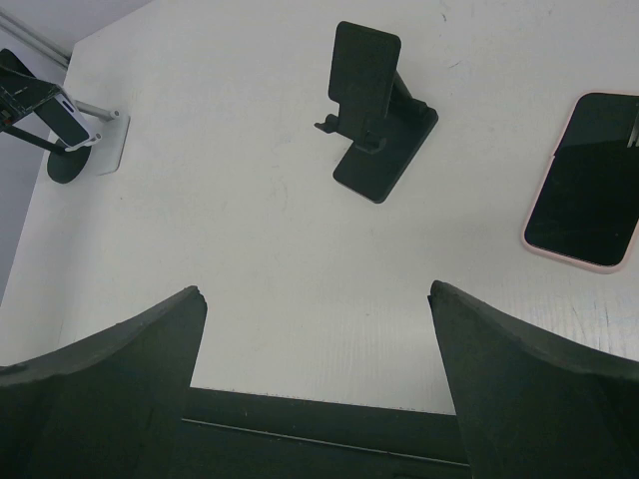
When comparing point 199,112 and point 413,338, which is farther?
point 199,112

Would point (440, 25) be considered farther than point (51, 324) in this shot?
No

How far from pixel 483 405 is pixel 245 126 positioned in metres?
0.500

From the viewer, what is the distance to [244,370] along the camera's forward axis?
1.398 feet

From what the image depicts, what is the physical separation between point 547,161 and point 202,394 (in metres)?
0.429

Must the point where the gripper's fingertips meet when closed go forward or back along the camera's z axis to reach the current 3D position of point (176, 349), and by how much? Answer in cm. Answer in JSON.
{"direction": "back", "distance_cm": 3.1}

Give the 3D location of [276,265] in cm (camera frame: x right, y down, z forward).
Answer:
(-5.1, 2.4, 44.5)

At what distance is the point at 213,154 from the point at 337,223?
0.772 feet

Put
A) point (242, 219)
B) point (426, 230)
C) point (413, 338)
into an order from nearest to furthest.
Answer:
1. point (413, 338)
2. point (426, 230)
3. point (242, 219)

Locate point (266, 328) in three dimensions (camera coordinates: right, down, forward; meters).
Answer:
(-0.060, 0.092, 0.428)

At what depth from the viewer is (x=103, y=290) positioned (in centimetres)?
57.9

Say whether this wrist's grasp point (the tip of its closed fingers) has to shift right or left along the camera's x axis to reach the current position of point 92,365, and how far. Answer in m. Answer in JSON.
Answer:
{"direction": "left", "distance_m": 0.044}

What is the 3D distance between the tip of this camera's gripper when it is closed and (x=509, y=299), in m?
0.238

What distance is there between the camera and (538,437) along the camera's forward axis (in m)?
0.076

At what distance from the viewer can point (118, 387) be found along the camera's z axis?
0.280 feet

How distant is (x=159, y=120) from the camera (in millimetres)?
631

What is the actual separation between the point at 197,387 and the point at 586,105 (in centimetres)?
48.5

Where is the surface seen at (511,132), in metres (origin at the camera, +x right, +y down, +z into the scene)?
(0.179, -0.106, 0.362)

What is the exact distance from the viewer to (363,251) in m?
0.399

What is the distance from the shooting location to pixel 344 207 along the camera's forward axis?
0.424 metres

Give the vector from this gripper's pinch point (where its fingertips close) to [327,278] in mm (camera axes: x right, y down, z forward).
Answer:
(9, 18, 260)

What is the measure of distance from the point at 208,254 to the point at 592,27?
0.470m

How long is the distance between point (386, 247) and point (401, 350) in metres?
0.100

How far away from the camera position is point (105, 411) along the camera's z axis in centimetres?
8.0

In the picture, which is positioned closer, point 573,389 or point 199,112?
point 573,389

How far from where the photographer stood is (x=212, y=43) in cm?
62.3

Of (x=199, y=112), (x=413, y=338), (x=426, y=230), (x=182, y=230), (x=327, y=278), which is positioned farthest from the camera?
(x=199, y=112)
